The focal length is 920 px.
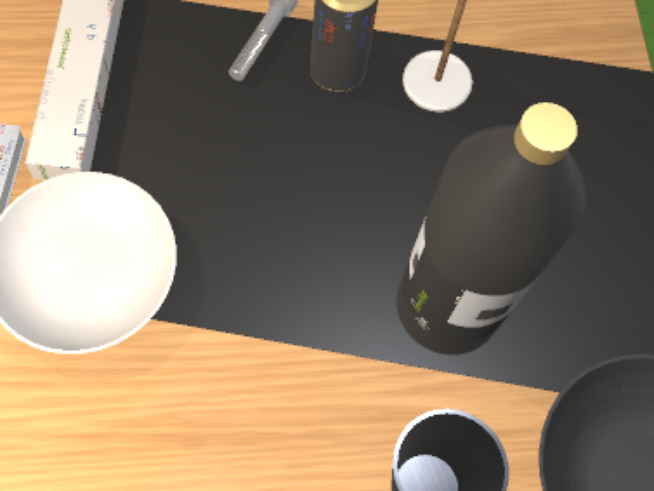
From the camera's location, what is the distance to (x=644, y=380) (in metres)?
0.75

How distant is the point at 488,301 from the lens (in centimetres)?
64.4

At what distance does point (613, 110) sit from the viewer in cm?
87.3

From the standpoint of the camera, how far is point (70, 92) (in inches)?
31.88

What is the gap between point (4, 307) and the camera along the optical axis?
2.455ft

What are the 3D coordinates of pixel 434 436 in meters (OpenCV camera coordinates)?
(0.079, 0.141, 0.699)

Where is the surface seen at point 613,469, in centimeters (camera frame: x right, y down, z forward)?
(22.2, 17.4, 74.8)

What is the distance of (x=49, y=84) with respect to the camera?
81.2 cm

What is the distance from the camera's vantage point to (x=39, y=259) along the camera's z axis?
2.570ft

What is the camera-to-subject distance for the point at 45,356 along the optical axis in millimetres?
759

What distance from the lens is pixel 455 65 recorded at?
873mm

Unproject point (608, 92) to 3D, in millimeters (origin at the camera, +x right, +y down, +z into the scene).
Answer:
(263, -144, 879)
